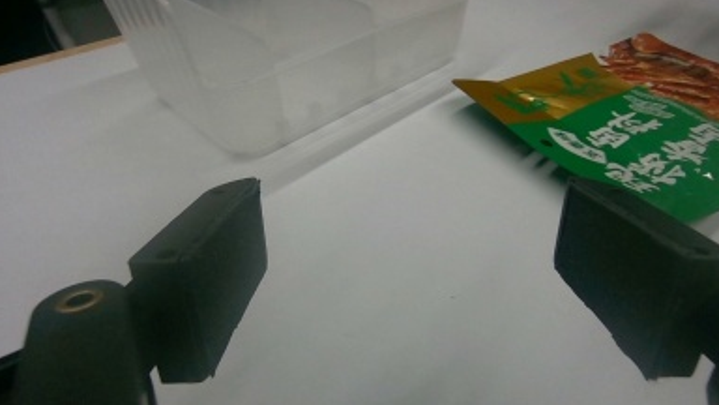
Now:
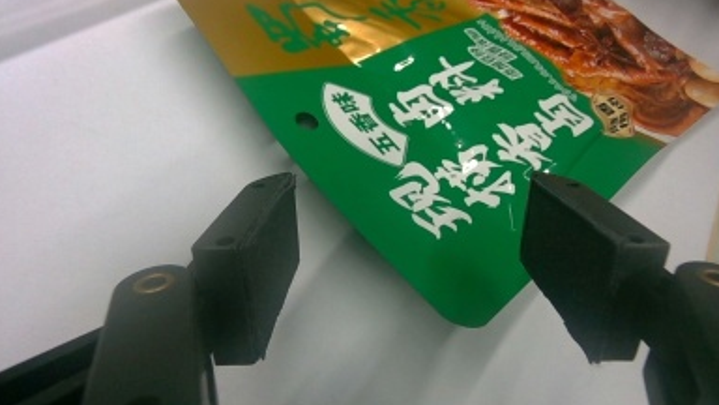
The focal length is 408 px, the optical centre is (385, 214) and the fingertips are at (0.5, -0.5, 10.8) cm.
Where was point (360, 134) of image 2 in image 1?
[577, 149]
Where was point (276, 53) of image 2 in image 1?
[516, 114]
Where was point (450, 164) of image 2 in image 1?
[635, 164]
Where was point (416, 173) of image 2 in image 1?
[616, 167]
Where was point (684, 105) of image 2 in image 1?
out of view
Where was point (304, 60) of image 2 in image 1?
[531, 117]
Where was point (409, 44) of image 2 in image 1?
[588, 106]
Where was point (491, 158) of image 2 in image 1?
[663, 159]
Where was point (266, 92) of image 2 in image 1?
[521, 131]
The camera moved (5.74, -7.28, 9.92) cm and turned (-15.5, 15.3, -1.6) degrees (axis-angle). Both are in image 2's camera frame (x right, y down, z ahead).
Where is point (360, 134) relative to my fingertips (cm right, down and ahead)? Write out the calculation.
Same point in image 1: (577, 149)
Lens distortion: small
Corrected for the turn = (577, 149) rotated by (15.5, -15.3, 1.6) degrees = (468, 43)
Disparity in x = 468 - 360 = 108 px
Pixels from centre = 468 - 385 = 83 px
Depth = (focal length * move right - pixels from centre * move ahead) / disparity = (408 * 5.74 - 83 * 9.92) / 108 = (2341.92 - 823.36) / 108 = 1518.56 / 108 = 14.1 cm
Right of the camera = (x - centre x) * depth / focal length = (360 - 385) * 14.1 / 408 = -0.9 cm
Down from the camera = (y - centre y) * depth / focal length = (134 - 214) * 14.1 / 408 = -2.8 cm
From the fingertips = (right, down, depth) - fingertips = (-0.9, -2.8, 14.1) - (0.5, -0.5, 10.8) = (-1.4, -2.3, 3.3) cm
If I closed now, would that point be between the fingertips? no
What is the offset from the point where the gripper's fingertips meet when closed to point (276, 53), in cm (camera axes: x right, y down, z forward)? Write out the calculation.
Same point in image 1: (516, 114)
Lens distortion: small
Corrected for the turn = (516, 114) rotated by (15.5, -15.3, 1.6) degrees = (414, -4)
Disparity in x = 414 - 276 = 138 px
Pixels from centre = 414 - 385 = 29 px
Depth = (focal length * move right - pixels from centre * move ahead) / disparity = (408 * 5.74 - 29 * 9.92) / 138 = (2341.92 - 287.68) / 138 = 2054.24 / 138 = 14.9 cm
Right of the camera = (x - centre x) * depth / focal length = (276 - 385) * 14.9 / 408 = -4.0 cm
Down from the camera = (y - centre y) * depth / focal length = (53 - 214) * 14.9 / 408 = -5.9 cm
From the fingertips = (right, down, depth) - fingertips = (-4.0, -5.9, 14.9) - (0.5, -0.5, 10.8) = (-4.5, -5.4, 4.1) cm
If I closed now, would that point be between the fingertips? no
